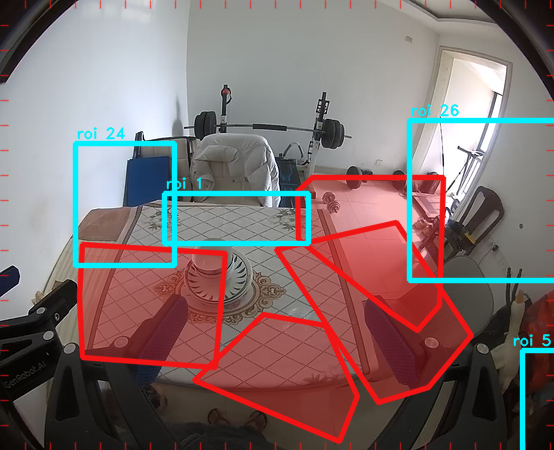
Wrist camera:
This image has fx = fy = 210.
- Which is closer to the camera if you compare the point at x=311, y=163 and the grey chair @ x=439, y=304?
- the grey chair @ x=439, y=304
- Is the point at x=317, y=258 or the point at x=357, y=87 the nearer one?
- the point at x=317, y=258
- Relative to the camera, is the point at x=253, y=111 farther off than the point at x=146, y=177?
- yes
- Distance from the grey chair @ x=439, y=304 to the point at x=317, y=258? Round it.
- 0.7 m
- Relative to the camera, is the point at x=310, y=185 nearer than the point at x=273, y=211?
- no
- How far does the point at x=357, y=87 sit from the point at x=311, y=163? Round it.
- 1.1 m
